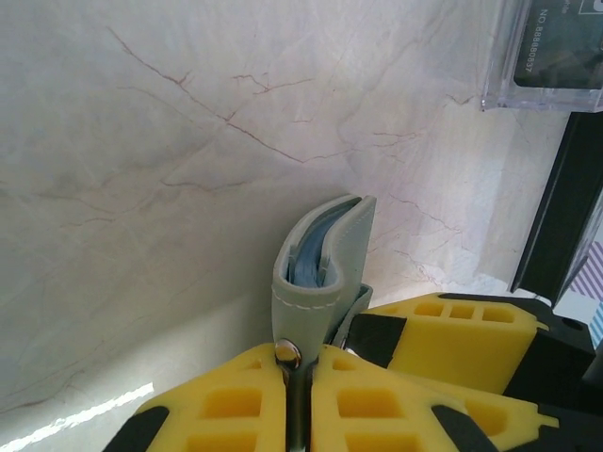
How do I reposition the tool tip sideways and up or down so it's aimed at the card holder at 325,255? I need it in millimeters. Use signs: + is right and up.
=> 7, 24
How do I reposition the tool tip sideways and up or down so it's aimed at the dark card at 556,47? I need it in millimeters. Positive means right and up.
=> 126, 73
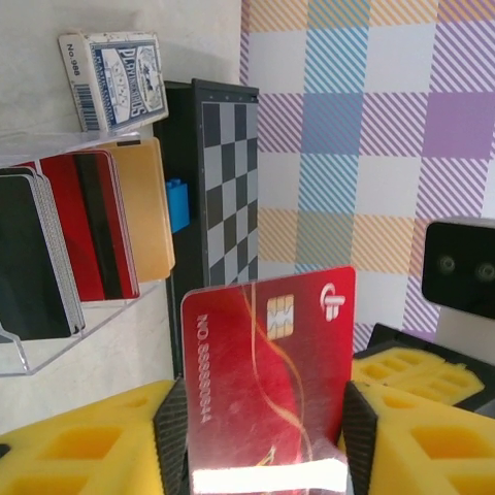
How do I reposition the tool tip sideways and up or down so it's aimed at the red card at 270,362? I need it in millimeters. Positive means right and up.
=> 1, 5
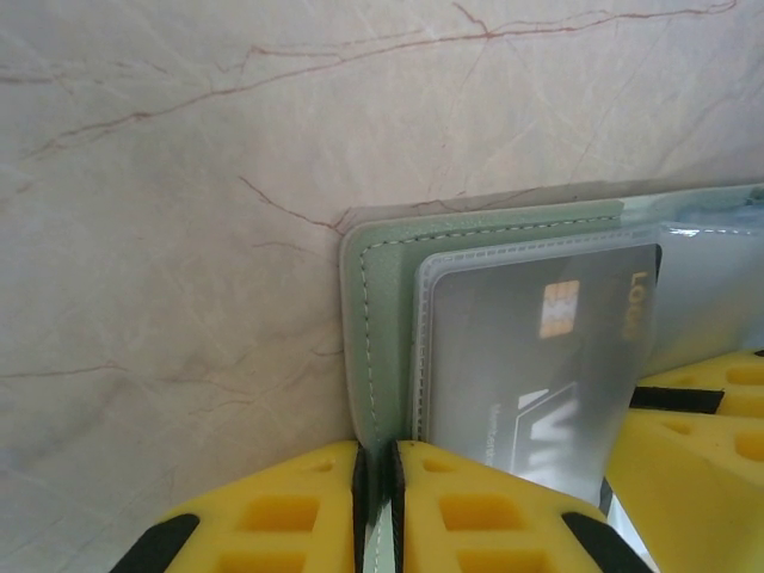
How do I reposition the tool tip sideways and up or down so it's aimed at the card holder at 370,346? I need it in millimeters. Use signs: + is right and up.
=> -2, 28
